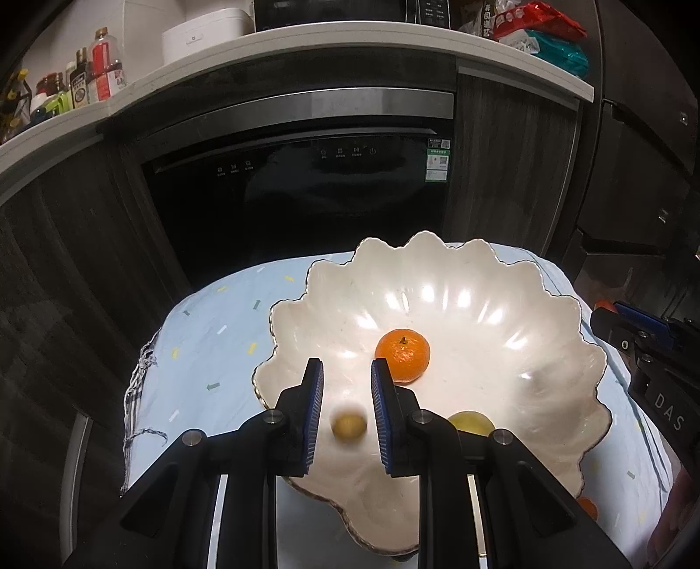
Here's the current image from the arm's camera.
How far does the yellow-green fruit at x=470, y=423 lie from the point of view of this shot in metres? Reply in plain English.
The camera is 0.146m from the yellow-green fruit at x=470, y=423.
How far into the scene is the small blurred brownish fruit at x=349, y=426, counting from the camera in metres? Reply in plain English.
Depth: 0.182m.
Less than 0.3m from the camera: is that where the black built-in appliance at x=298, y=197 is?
no
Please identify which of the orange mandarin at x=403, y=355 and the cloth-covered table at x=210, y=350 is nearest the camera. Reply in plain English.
Going with the orange mandarin.
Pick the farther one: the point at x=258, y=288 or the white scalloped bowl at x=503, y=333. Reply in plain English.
Farther: the point at x=258, y=288
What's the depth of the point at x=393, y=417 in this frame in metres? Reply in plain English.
Somewhere near 0.077m.
